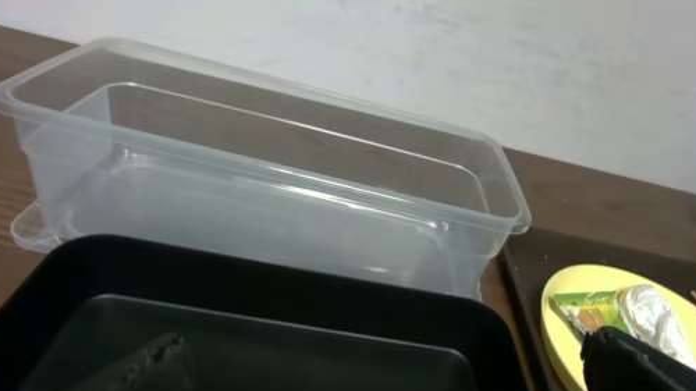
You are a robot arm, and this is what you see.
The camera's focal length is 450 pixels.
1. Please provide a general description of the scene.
A clear rectangular container stands on a dark brown surface against a pale wall, with a black open-topped container in front of it. To the right, a yellow plate holds a green packet and a crumpled whitish item. Dark parts, apparently belonging to a gripper, are visible along the lower edge.
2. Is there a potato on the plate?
No, there is no potato visible on the plate.
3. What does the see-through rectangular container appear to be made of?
Clear plastic
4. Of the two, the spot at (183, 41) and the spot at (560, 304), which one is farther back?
spot at (183, 41)
